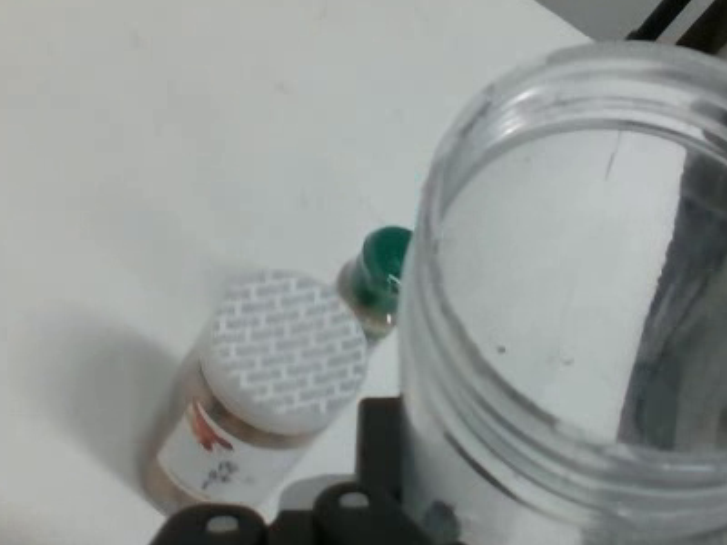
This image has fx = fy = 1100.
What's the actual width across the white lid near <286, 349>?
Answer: Just about 6.1 cm.
